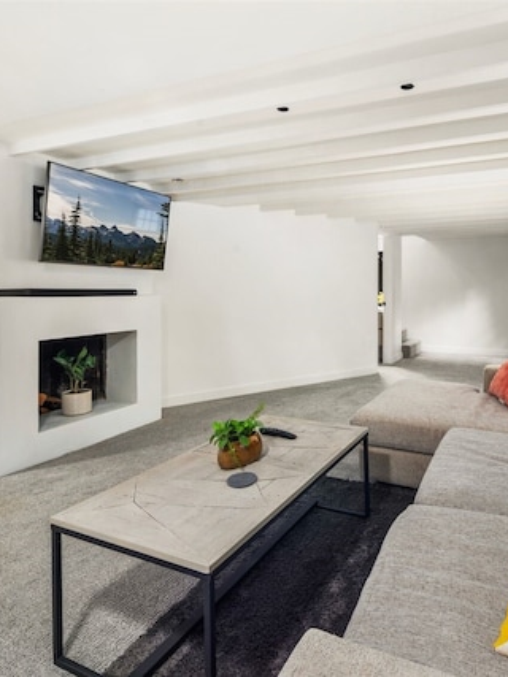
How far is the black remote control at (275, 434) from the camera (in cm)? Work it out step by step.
Edge pixels: (258, 429), (297, 436)
Actual span across the line of sight ≈ 19.4 cm
Span in pixels = √((297 − 258)² + (436 − 429)²) = 40 px
Focal length ≈ 460 px
Depth = focal length × actual span ÷ span in pixels = 460 × 19.4 ÷ 40 = 223.1 cm
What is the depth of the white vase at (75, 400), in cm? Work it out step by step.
Edge pixels: (60, 402), (93, 402)
Actual span across the line of sight ≈ 25.4 cm
Span in pixels = 93 − 60 = 33 px
Depth = focal length × actual span ÷ span in pixels = 460 × 25.4 ÷ 33 = 354.1 cm
